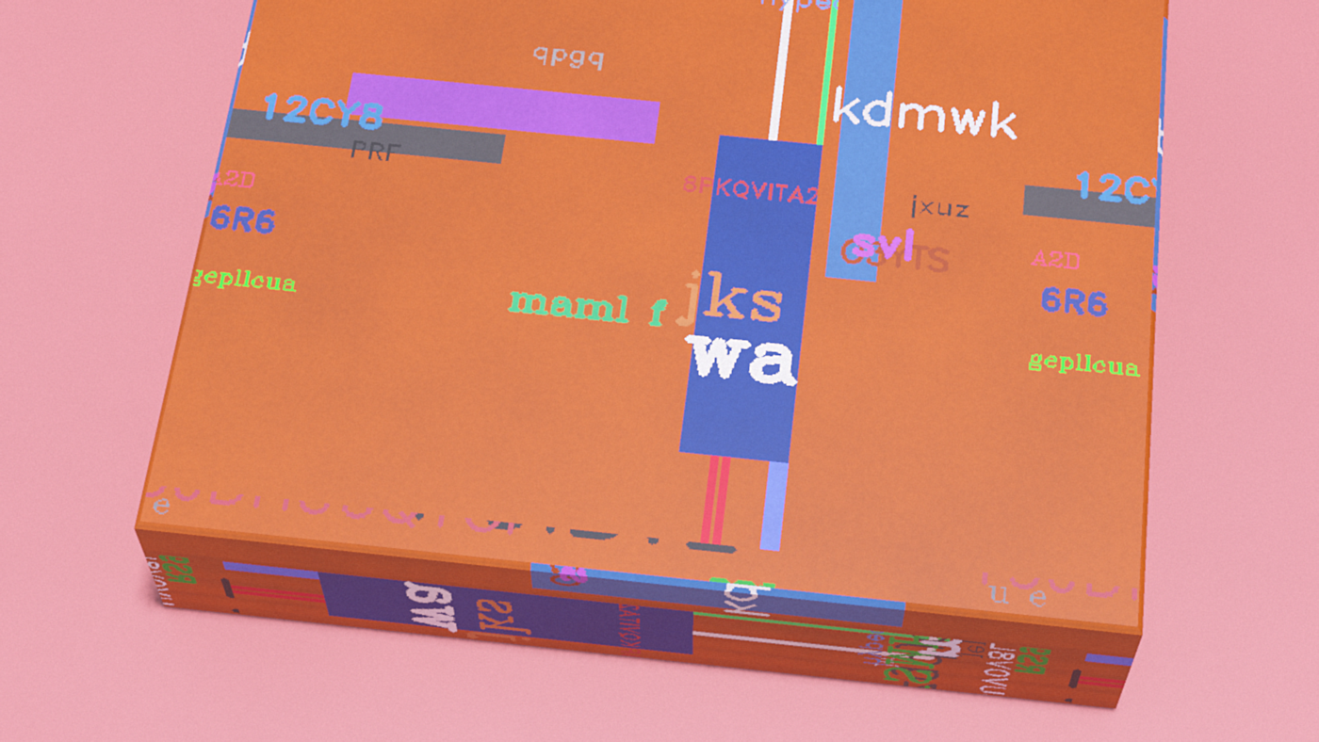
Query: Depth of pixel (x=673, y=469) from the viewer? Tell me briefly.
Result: Seen from the camera, pixel (x=673, y=469) lies at a depth of 39.0 centimetres.
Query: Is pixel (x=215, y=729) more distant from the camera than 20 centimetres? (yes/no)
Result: Yes
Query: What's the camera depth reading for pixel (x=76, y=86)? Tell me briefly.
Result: Along the camera's viewing axis, pixel (x=76, y=86) is 45.3 centimetres out.
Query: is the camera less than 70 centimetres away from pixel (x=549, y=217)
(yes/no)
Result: Yes
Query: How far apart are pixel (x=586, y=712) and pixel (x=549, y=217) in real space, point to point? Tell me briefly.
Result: The straight-line distance between pixel (x=586, y=712) and pixel (x=549, y=217) is 7.0 centimetres.
